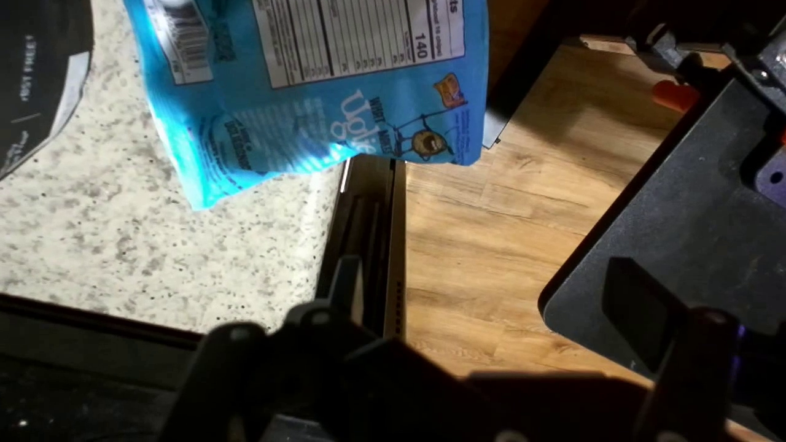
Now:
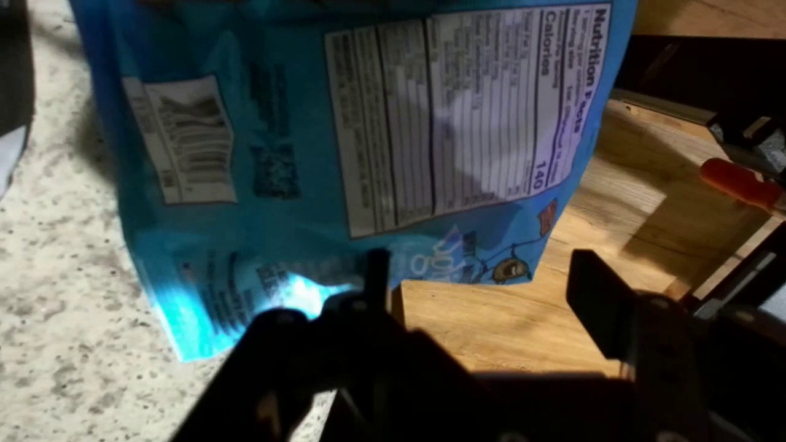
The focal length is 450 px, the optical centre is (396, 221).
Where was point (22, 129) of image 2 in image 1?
[87, 54]
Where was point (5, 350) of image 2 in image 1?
[84, 224]
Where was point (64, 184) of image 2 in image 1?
[115, 95]
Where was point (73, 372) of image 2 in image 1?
[130, 241]
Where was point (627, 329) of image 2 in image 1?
on the gripper
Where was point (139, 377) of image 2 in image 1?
[174, 244]
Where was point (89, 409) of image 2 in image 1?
[142, 271]
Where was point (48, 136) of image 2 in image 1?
[103, 60]
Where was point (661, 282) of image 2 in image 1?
hidden
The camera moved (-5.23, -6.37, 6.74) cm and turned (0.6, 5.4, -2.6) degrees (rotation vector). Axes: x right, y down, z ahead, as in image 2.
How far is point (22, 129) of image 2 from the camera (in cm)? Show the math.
Same point in image 1: (87, 54)
Lens distortion: small
Without the rotation = (87, 54) rotated by (-0.6, -5.4, 2.6) degrees = (30, 32)
Parallax in y = 32 − 129 = -97 px
Pixels from centre = 32 − 221 = -189 px
Depth = (focal length × move down − pixels from centre × move ahead) ÷ parallax = (450 × (-6.37) − (-189) × 6.74) ÷ (-97) = (-2866.5 − (-1273.86)) ÷ (-97) = -1592.64 ÷ (-97) = 16.4 cm
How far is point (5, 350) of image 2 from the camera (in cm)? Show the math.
Same point in image 1: (84, 224)
Lens distortion: small
Without the rotation = (84, 224) rotated by (-0.6, -5.4, 2.6) degrees = (17, 213)
Parallax in y = 213 − 350 = -137 px
Pixels from centre = 213 − 221 = -8 px
Depth = (focal length × move down − pixels from centre × move ahead) ÷ parallax = (450 × (-6.37) − (-8) × 6.74) ÷ (-137) = (-2866.5 − (-53.92)) ÷ (-137) = -2812.58 ÷ (-137) = 20.5 cm
